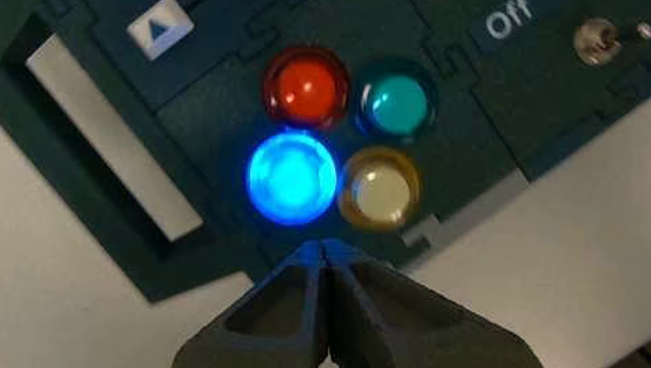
> Estimate how far the red button located at (x=307, y=90) lies from the blue button located at (x=291, y=178) in the physical scene.
3.2 centimetres
> Could you check if the red button located at (x=307, y=90) is closer to the camera than 10 centimetres?
no
> Range to the white slider located at (x=162, y=28)?
19.0 centimetres
> Estimate the real-world distance between the white slider located at (x=162, y=28) and the yellow button located at (x=379, y=188).
9.5 centimetres
